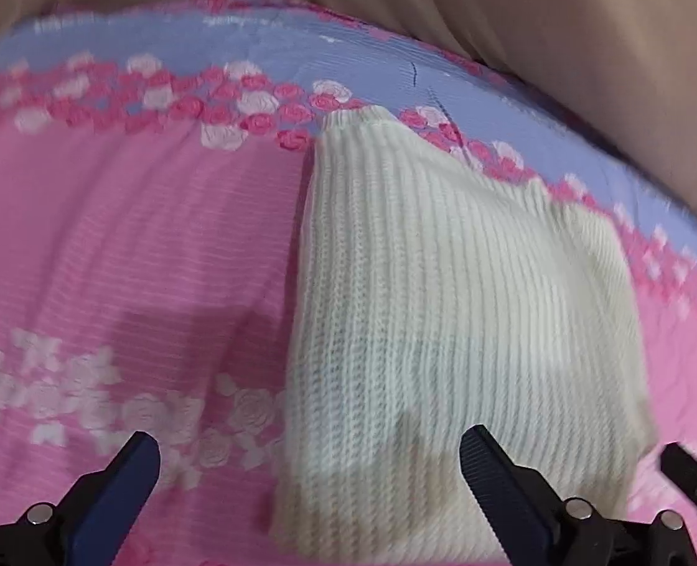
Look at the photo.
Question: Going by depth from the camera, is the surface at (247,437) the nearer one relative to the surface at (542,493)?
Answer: No

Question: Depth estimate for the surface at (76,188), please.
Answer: 20 cm

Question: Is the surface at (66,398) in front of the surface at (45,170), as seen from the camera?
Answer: Yes

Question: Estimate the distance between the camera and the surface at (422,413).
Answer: 15 cm

